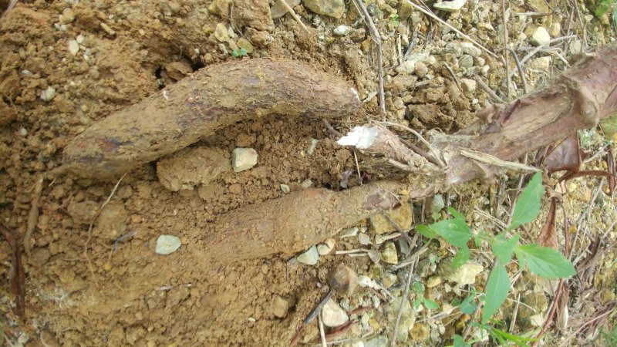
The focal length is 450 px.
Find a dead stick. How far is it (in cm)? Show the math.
Position in the image: (33, 214)
Edge pixels: (26, 254), (41, 176)
Apparent span = sqrt((41 - 26)**2 + (254 - 176)**2) = 79 px
True span ~ 5.9 cm
Distance = focal length * true span / apparent span = 450 * 5.9 / 79 = 33.6 cm
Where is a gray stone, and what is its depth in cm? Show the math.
Position in the image: (460, 272)
Edge pixels: (439, 271), (480, 272)
Apparent span = sqrt((480 - 439)**2 + (272 - 271)**2) = 41 px
True span ~ 3.7 cm
Distance = focal length * true span / apparent span = 450 * 3.7 / 41 = 40.6 cm
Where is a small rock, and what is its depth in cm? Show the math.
Position in the image: (396, 216)
Edge pixels: (372, 227), (411, 213)
Apparent span = sqrt((411 - 372)**2 + (227 - 213)**2) = 41 px
True span ~ 3.7 cm
Distance = focal length * true span / apparent span = 450 * 3.7 / 41 = 40.6 cm
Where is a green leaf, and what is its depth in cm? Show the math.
Position in the image: (544, 261)
Edge pixels: (514, 249), (575, 274)
Apparent span = sqrt((575 - 514)**2 + (274 - 249)**2) = 66 px
True span ~ 4.9 cm
Distance = focal length * true span / apparent span = 450 * 4.9 / 66 = 33.4 cm
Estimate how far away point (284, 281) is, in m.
0.37
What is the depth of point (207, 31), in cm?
34.4
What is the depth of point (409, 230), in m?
0.40
